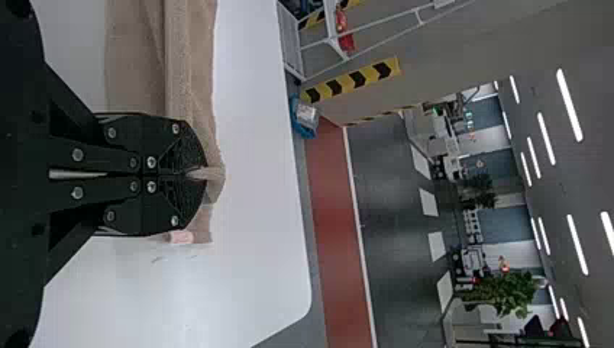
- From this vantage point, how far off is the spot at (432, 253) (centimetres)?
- Estimated at 612.9 centimetres.
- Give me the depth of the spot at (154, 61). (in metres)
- Roughly 0.358 metres.
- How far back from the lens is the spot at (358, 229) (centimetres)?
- I'd estimate 305.6 centimetres.
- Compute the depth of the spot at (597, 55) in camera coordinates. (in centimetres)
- That's 396.7 centimetres.
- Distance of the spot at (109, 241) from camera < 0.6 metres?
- yes
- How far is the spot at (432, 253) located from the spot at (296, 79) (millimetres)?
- I get 4957 millimetres.
